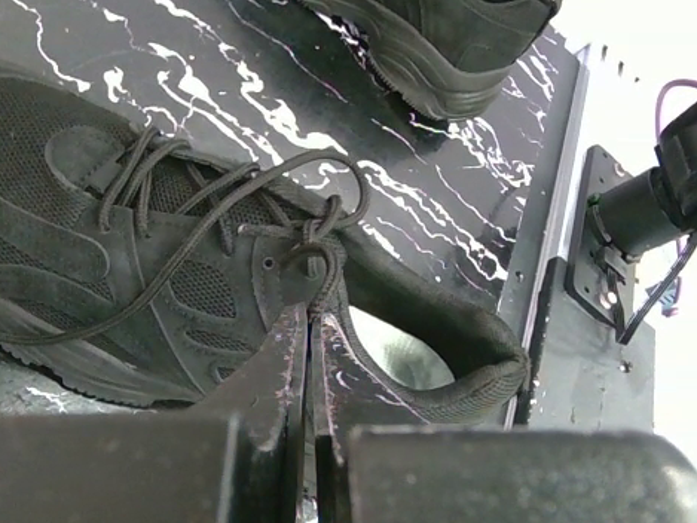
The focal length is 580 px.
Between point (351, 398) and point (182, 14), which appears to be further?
point (182, 14)

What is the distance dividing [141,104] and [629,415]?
0.404 meters

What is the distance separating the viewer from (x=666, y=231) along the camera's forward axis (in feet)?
1.558

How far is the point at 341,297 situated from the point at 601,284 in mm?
342

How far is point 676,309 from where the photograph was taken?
55.1cm

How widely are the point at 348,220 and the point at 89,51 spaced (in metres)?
0.200

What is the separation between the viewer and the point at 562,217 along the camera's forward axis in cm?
50.9

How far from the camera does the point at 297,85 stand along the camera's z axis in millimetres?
396

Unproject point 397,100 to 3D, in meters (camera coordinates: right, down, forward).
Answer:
(0.038, -0.126, 0.451)

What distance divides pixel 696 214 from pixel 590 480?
1.586ft

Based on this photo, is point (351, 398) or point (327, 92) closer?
point (351, 398)

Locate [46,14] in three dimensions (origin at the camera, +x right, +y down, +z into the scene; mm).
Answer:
(-168, -138, 310)

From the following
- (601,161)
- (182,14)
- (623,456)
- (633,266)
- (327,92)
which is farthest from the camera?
(601,161)

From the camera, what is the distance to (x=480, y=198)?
459mm

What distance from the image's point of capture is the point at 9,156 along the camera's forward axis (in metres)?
0.205

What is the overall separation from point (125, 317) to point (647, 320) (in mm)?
459

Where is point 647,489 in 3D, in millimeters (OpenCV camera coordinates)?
(17, 13, 34)

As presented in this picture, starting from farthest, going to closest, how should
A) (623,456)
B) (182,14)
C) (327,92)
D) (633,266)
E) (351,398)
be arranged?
(633,266) > (327,92) > (182,14) > (351,398) > (623,456)

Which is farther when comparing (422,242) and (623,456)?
(422,242)

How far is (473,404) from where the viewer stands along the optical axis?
22.1cm

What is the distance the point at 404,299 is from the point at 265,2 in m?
0.269

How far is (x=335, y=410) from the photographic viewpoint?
8.4cm

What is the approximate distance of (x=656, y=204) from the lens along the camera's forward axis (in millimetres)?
470
